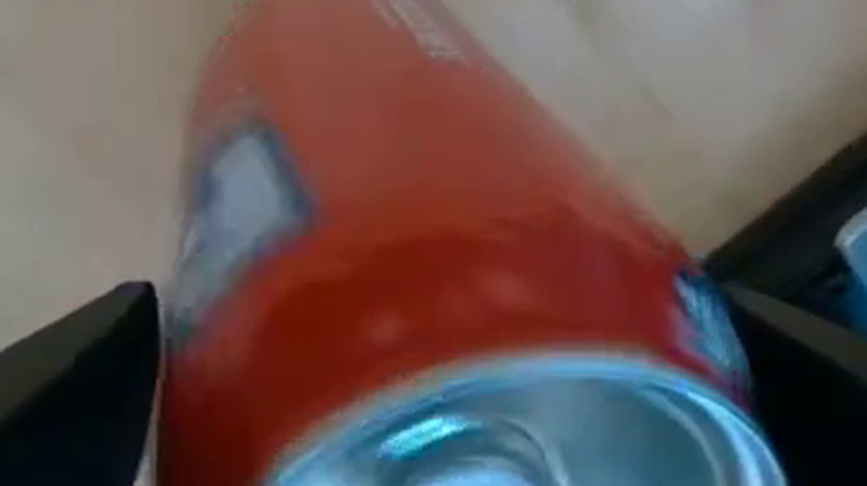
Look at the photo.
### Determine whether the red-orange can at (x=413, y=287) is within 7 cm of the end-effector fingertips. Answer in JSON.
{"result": true}

